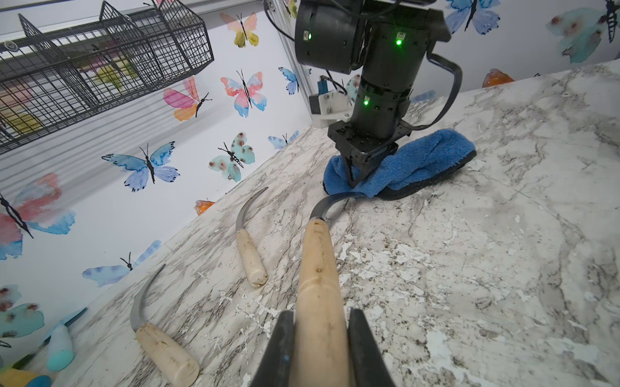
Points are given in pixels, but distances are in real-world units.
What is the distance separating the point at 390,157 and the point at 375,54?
0.118 m

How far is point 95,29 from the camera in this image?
0.414 metres

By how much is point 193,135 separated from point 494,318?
0.664 m

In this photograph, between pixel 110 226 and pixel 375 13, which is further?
pixel 110 226

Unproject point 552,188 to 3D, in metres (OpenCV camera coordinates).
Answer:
(0.241, -0.008, 0.219)

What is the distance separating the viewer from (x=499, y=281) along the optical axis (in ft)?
0.575

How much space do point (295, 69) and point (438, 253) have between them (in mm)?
775

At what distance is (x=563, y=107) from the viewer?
1.016 feet

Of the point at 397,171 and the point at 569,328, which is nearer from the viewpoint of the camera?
the point at 569,328

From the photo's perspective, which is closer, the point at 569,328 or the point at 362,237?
the point at 569,328

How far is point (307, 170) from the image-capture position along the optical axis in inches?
19.26

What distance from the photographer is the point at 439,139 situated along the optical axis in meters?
0.288

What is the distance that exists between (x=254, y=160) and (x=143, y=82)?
0.322 m

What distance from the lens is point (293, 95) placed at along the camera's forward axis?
2.644 ft

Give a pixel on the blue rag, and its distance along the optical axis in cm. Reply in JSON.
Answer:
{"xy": [422, 161], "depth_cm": 29.0}

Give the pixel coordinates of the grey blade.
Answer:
(326, 202)

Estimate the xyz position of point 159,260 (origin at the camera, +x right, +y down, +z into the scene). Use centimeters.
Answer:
(-31.4, 12.1, 44.4)

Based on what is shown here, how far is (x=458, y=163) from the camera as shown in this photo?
0.283 m

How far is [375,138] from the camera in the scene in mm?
264
